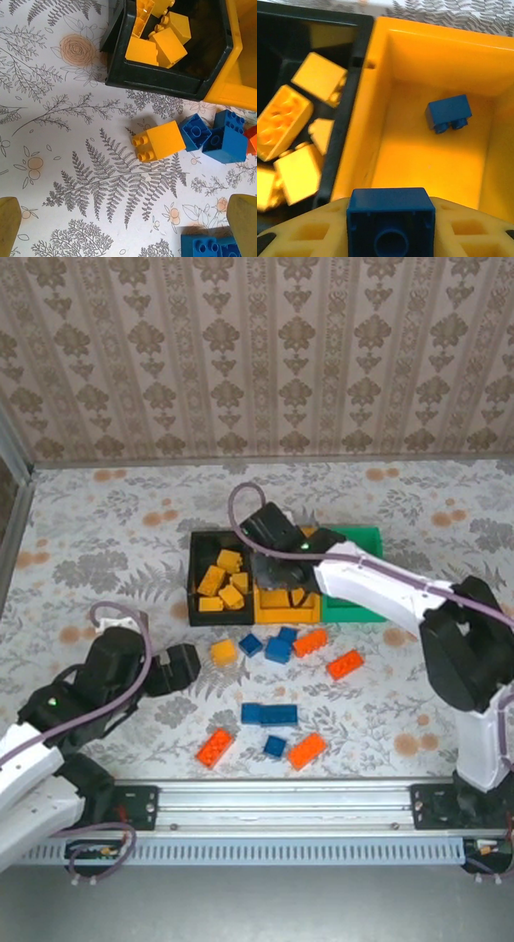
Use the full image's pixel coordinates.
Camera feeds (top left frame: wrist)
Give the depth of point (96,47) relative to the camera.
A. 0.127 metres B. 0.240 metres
B
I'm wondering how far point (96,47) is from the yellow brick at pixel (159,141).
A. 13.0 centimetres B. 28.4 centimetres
A
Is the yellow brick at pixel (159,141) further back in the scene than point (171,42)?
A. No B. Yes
A
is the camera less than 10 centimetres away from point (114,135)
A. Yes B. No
B
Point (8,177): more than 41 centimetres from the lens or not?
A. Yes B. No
B
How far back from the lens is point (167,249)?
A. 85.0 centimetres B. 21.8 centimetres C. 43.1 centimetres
B
